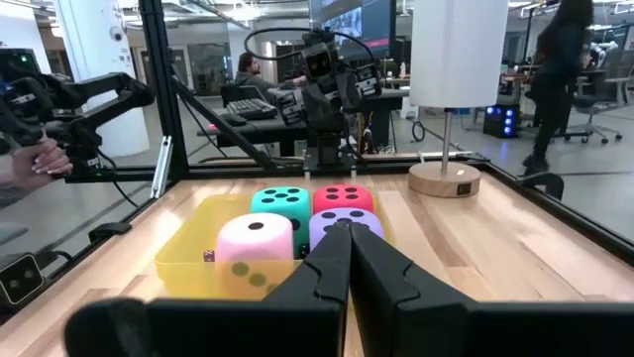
Depth reading at the table at [515, 230] (metres)?
0.49 meters

Which one is less deep in the scene, point [592, 123] or point [133, 136]?
point [133, 136]

Let me know whether point [287, 226] is farther from the camera than 0.5 meters.
no

So how far away from us is point [111, 37] in this picture (metres)?
2.41 meters

How much distance separates the camera from point [615, 164] (metres)?
3.35 meters

Who's closer to the camera, point [120, 25] or point [190, 63]?
point [120, 25]

Between the table at [515, 230] and point [592, 123], what's the distance (metres)?
5.58 meters

